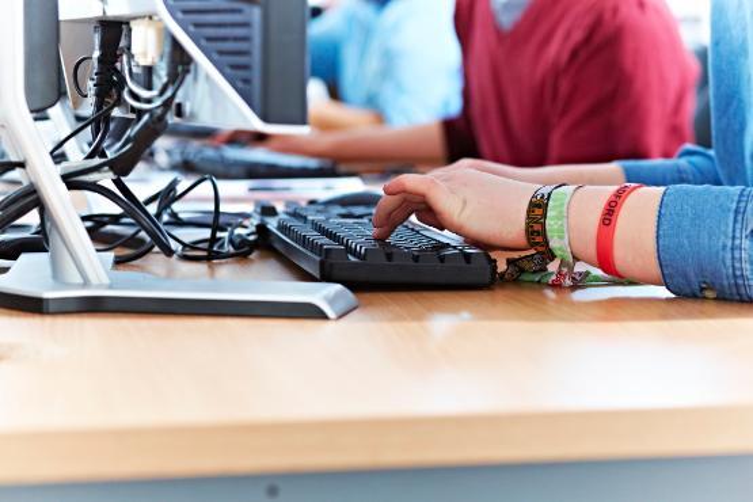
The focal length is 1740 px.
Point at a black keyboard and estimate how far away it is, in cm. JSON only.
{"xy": [369, 257], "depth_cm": 129.6}
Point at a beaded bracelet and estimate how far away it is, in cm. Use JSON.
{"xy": [533, 238], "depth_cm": 134.4}
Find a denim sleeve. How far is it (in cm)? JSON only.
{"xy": [674, 168], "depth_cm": 176.9}
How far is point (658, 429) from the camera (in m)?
0.99
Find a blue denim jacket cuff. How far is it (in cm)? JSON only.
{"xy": [707, 242], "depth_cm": 126.9}
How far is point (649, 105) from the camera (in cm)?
235.7
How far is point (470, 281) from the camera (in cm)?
130.0
